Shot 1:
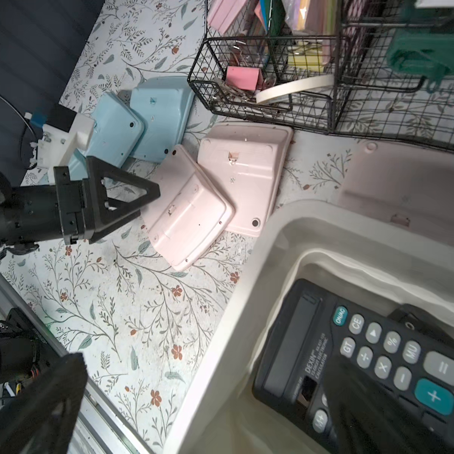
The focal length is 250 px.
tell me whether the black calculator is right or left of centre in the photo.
right
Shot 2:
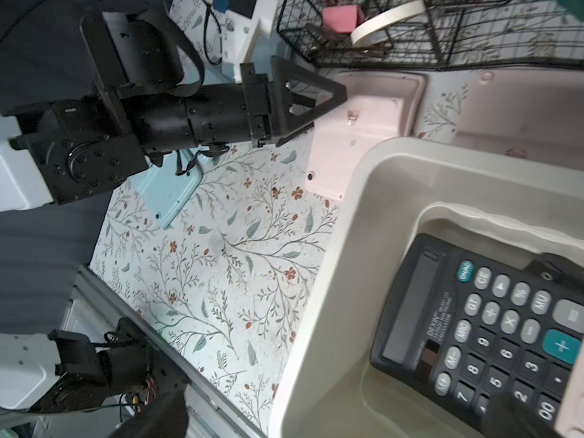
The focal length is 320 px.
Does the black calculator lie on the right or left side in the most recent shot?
right
